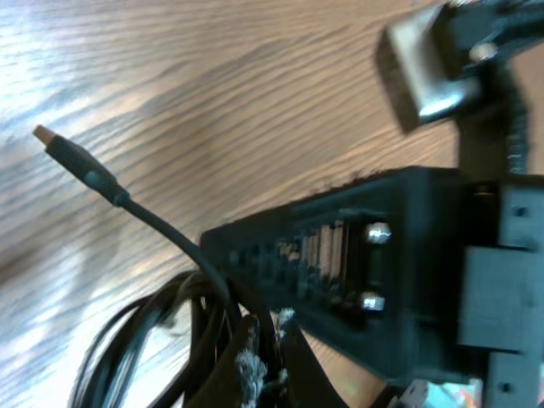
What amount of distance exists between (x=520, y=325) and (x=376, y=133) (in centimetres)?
35.8

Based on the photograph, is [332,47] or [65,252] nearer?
[65,252]

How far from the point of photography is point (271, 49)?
30.7 centimetres

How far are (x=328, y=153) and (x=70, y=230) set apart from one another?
244 mm

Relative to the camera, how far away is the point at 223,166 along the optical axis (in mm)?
292

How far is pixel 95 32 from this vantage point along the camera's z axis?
21.8 centimetres

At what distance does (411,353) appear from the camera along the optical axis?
0.108m

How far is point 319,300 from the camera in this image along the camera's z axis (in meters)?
0.122

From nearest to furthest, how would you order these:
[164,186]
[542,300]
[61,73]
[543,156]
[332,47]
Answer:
[542,300], [61,73], [164,186], [332,47], [543,156]

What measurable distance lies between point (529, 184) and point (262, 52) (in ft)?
0.822

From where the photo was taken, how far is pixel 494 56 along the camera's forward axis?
0.122 m

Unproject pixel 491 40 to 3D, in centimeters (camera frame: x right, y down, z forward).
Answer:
(7.4, -5.5, 12.2)

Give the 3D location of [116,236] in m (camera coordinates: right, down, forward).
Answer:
(-0.103, 0.021, 0.243)

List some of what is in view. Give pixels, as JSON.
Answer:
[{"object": "free gold-tipped plug", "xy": [70, 159]}, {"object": "strands", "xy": [209, 340]}]

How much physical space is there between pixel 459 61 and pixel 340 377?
42.0 centimetres

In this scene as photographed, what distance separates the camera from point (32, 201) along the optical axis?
0.209 metres

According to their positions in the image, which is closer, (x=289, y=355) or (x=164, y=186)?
(x=289, y=355)

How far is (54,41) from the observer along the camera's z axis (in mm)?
205
